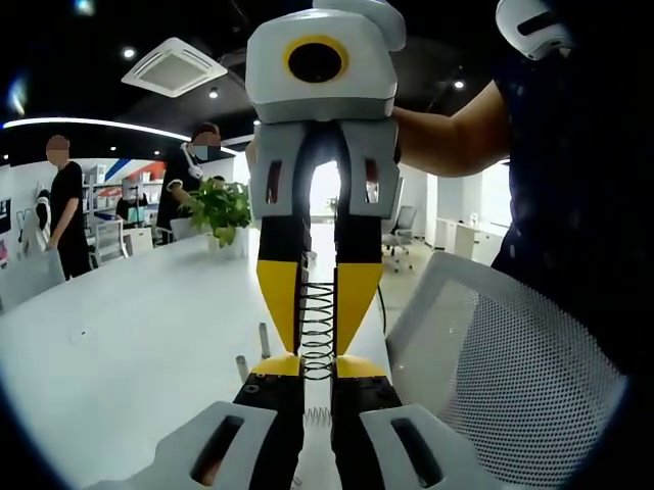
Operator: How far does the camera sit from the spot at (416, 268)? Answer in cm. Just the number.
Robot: 323.5
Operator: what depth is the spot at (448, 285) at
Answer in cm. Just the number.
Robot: 26.1
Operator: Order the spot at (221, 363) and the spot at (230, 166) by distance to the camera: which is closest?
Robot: spot at (221, 363)
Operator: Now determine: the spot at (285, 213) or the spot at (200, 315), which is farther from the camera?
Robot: spot at (200, 315)
